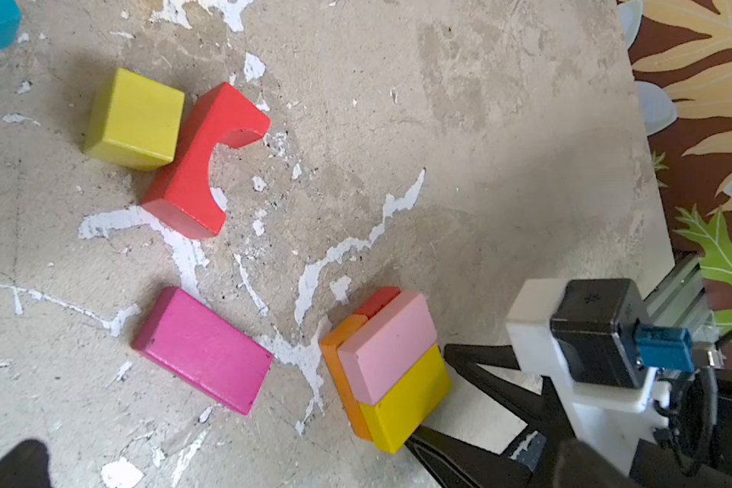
If a scanner moves across this frame right to left, which of the magenta brick at <186, 339> or the orange block at <353, 320> gets scanned earlier?

the orange block

In a Ken Burns effect going from the orange block at <353, 320> to the magenta brick at <186, 339>, does the view drift left or right?

left

